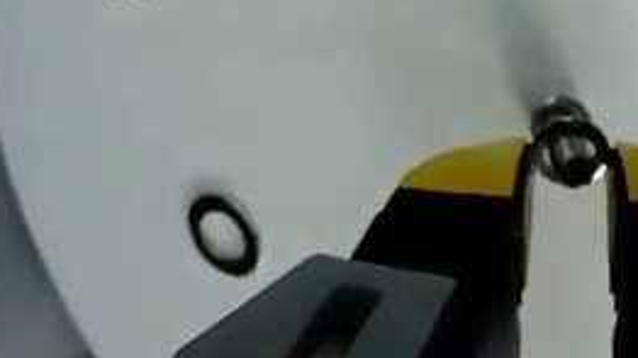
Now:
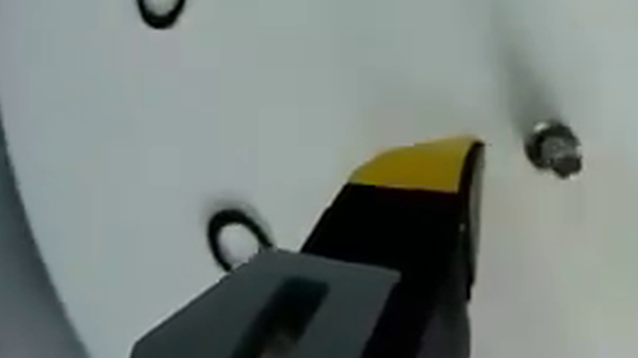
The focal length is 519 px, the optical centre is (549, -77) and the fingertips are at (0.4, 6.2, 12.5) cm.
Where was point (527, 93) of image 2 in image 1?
[534, 60]
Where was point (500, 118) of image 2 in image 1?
[504, 88]
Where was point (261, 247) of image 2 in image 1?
[246, 237]
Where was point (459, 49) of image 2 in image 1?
[456, 10]
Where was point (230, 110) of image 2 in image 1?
[206, 87]
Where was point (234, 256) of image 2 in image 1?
[218, 247]
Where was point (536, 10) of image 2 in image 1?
out of view
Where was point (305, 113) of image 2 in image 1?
[287, 89]
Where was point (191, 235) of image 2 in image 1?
[174, 223]
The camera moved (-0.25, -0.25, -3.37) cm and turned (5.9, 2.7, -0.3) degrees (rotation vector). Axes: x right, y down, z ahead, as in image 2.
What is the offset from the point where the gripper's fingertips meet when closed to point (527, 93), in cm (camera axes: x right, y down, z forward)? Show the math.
Same point in image 1: (534, 60)
Lens distortion: too large to triangulate
Depth ~ 19.3 cm
Right of the camera ~ -0.9 cm
Down from the camera ~ 6.6 cm
Offset = (right, down, depth) - fingertips = (-0.9, 6.6, 19.3) - (0.4, 6.2, 12.5) = (-1.3, 0.4, 6.8) cm
Between the fingers? no
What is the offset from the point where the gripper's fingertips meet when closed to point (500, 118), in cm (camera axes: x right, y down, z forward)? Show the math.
Same point in image 1: (504, 88)
Lens distortion: too large to triangulate
Depth ~ 18.9 cm
Right of the camera ~ -1.9 cm
Down from the camera ~ 7.5 cm
Offset = (right, down, depth) - fingertips = (-1.9, 7.5, 18.9) - (0.4, 6.2, 12.5) = (-2.3, 1.3, 6.4) cm
Between the fingers? no
